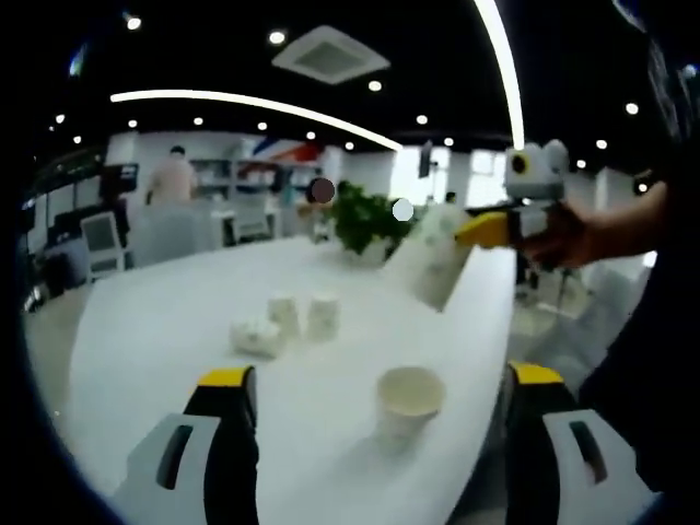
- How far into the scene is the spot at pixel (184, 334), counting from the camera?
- 35.2 cm
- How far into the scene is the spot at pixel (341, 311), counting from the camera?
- 55.9 cm
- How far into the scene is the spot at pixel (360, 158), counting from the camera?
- 613.1 cm
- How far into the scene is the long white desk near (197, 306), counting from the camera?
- 46.1 cm
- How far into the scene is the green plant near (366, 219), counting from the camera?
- 78.9 cm
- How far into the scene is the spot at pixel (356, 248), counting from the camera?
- 86.7 cm
